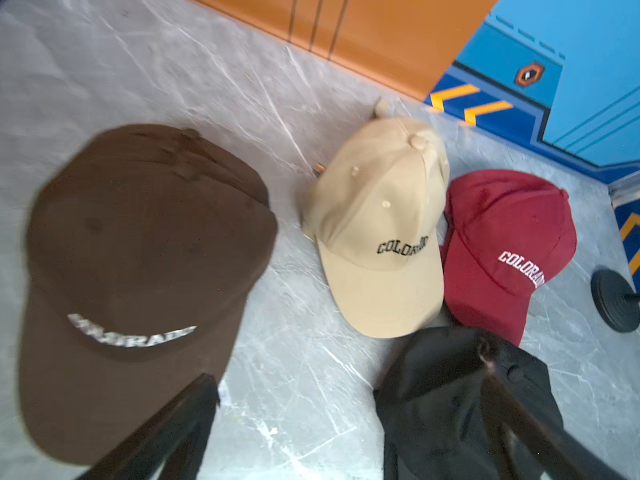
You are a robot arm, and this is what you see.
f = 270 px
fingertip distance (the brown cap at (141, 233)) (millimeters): 168
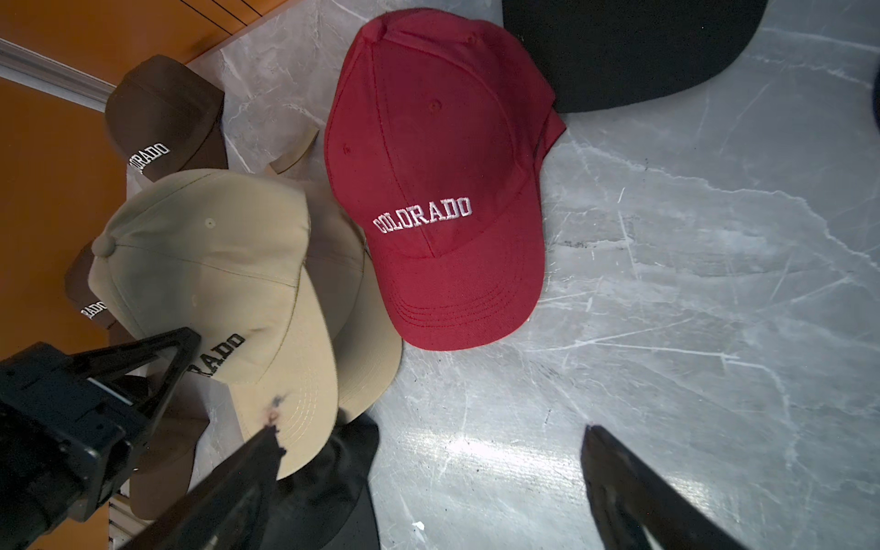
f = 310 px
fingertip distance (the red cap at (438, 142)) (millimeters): 167
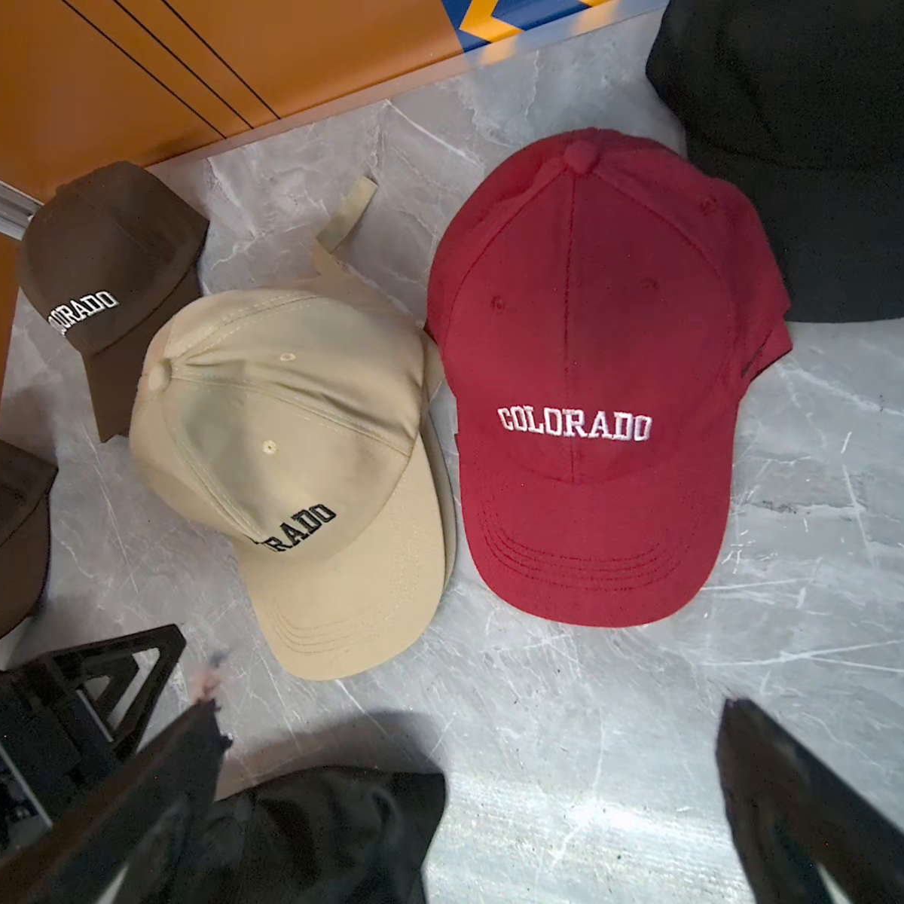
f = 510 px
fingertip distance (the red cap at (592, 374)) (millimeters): 172
